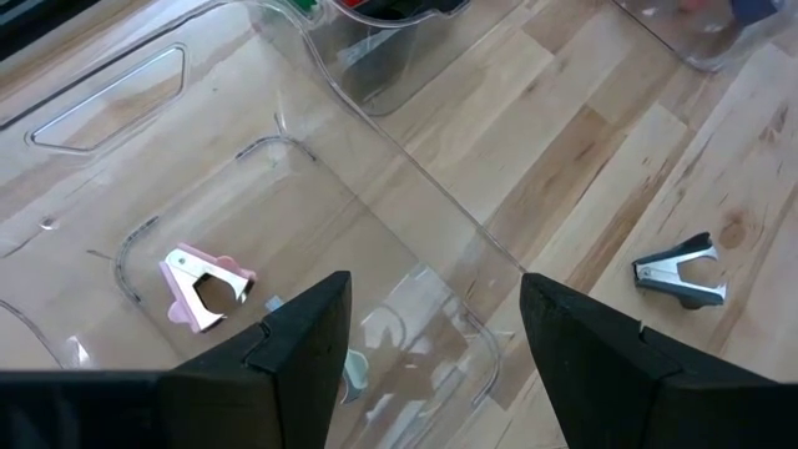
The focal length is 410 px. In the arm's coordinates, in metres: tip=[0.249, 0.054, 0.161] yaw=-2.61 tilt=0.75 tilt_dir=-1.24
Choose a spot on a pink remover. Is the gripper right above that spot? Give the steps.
Pink remover: at (203, 272)
Where the gripper would land: (372, 351)
Error right in the image ≈ -0.104 m
Error up in the image ≈ 0.042 m
Image right, in the arm's axes = (cos(yaw), sin(yaw)) = (cos(-2.61), sin(-2.61)) = (-0.862, -0.507)
Image up, in the arm's axes = (-sin(yaw), cos(yaw)) = (0.507, -0.862)
Move = error right * image right + error up * image up = -0.104 * (-0.862, -0.507) + 0.042 * (0.507, -0.862) = (0.111, 0.017) m
Target = tip + move = (0.249, 0.054) + (0.111, 0.017) = (0.360, 0.071) m
Length of the move = sqrt(0.111^2 + 0.017^2) = 0.112 m
Lined up (within 0.02 m)? 0.112 >= 0.02, so no
